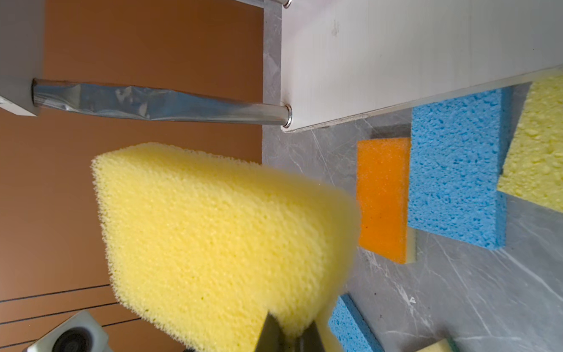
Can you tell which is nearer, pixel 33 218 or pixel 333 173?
pixel 333 173

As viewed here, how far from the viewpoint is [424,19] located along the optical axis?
0.195 metres

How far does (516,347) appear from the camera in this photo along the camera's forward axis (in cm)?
20.7

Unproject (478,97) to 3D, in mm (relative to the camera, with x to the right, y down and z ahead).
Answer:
(151, -56, 210)

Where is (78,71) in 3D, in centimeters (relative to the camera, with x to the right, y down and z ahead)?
(-38.6, -18.8, 54.2)

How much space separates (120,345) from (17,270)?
0.740 ft

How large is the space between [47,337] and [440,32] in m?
0.315

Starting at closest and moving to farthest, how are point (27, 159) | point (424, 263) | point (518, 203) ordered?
point (518, 203) → point (424, 263) → point (27, 159)

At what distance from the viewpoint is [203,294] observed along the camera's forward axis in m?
0.104

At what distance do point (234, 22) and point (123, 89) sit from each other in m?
0.448

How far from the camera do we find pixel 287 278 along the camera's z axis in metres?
0.082

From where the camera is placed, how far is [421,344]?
27.9cm

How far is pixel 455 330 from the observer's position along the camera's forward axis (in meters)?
0.247

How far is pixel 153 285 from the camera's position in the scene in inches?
4.75

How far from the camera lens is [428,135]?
0.248 m

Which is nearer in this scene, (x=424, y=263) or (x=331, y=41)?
(x=424, y=263)

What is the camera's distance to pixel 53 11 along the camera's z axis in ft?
1.720

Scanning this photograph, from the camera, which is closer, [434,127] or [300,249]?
[300,249]

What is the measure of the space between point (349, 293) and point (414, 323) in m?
0.099

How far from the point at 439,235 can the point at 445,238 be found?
1.8 centimetres

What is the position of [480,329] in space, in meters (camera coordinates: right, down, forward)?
(0.159, 0.114, 0.229)

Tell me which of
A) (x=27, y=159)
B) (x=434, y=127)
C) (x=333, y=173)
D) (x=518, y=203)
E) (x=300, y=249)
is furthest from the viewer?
(x=27, y=159)

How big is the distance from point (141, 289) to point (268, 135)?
50.4 centimetres
